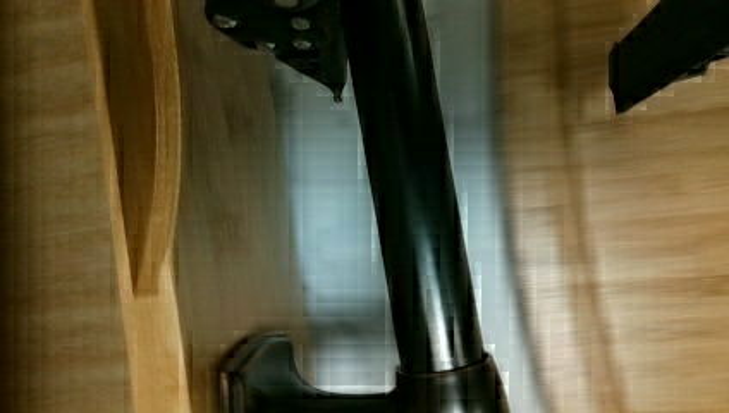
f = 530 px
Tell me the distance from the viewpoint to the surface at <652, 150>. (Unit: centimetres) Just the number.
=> 19.7
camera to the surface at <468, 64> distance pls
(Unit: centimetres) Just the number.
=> 22.0
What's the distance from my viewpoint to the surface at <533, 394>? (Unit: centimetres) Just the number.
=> 20.8
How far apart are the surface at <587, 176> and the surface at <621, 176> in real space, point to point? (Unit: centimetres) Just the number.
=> 1.2
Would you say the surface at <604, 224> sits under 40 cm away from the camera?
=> Yep.
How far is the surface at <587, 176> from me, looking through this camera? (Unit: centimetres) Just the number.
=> 19.9
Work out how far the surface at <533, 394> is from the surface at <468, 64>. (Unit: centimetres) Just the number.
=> 13.5
